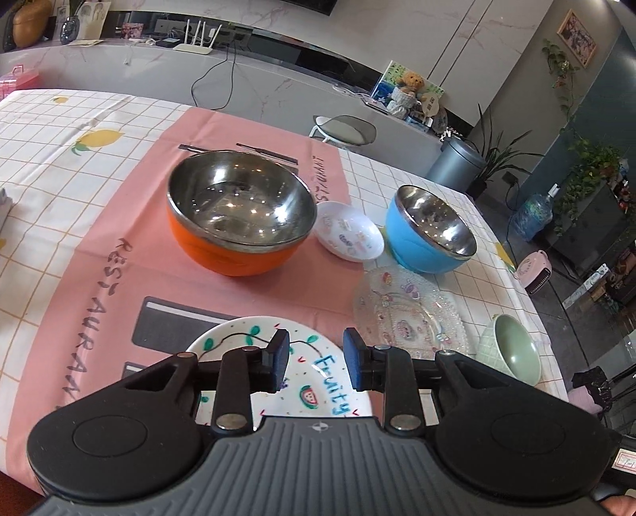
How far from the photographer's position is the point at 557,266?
2.06m

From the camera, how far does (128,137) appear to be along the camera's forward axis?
1.011ft

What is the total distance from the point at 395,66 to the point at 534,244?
5.979 ft

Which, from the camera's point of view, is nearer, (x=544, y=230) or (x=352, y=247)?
(x=352, y=247)

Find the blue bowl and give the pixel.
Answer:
(431, 234)

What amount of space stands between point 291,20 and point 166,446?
5.518 ft

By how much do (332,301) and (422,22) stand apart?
1671mm

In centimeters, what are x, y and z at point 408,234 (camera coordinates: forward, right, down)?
(30.5, 9.5, -3.2)

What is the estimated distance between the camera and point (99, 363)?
0.487ft

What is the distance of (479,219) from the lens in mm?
598

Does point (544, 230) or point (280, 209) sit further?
point (544, 230)

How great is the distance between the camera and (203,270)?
9.22 inches

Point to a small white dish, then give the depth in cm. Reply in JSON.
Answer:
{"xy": [350, 236], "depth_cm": 34.3}

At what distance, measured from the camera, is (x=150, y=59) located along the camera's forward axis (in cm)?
99.9

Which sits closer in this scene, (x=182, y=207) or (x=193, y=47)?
(x=182, y=207)

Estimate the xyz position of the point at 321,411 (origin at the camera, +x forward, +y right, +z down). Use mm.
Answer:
(188, 2, 102)

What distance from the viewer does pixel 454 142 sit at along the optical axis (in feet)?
4.39

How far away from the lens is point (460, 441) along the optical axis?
0.05 meters

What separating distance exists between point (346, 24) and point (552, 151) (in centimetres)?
178.3

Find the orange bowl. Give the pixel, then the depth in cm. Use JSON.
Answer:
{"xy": [239, 222], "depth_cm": 23.7}
